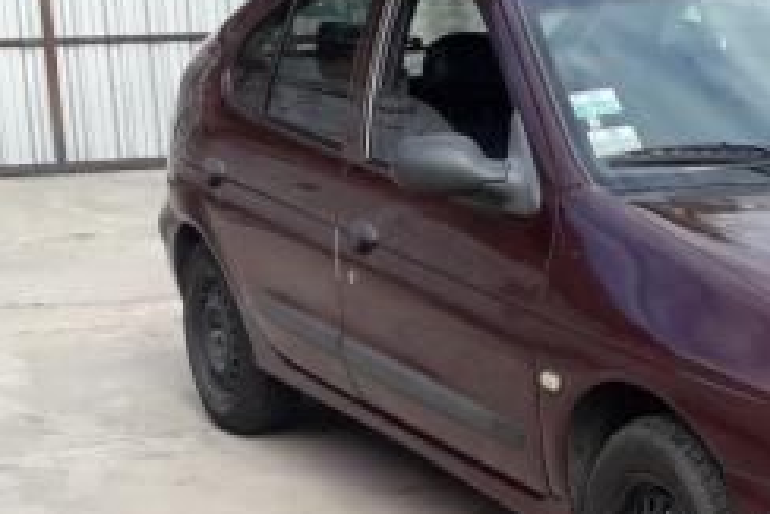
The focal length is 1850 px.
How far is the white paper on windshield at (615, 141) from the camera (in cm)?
434.8
